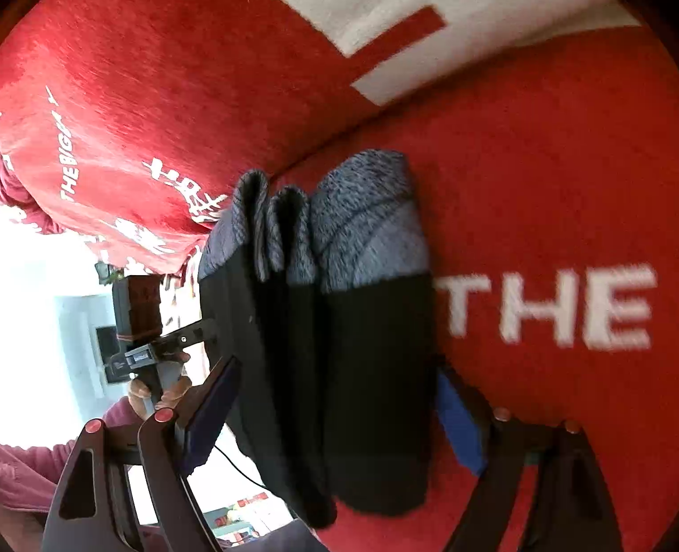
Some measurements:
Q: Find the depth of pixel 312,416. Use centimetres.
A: about 11.2 centimetres
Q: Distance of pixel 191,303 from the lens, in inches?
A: about 27.6 inches
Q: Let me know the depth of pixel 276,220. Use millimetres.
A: about 122 millimetres
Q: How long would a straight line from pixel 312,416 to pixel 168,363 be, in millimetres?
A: about 262 millimetres
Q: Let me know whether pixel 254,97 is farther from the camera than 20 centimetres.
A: no
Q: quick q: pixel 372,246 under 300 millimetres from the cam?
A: yes
